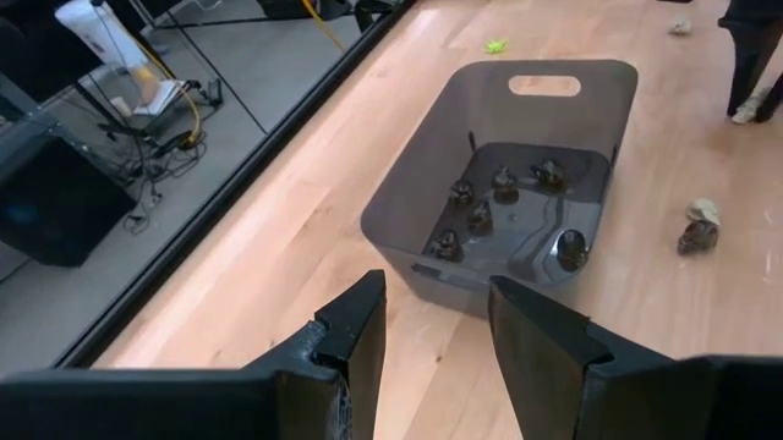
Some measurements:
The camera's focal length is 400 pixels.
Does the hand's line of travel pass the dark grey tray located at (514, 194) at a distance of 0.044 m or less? Nope.
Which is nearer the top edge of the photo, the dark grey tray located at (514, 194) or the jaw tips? The dark grey tray located at (514, 194).
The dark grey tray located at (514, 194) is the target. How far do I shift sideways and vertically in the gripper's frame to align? Right 0.091 m and down 0.037 m.
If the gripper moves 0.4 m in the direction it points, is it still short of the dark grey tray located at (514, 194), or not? Nope.
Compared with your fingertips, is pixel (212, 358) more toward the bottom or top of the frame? Bottom.
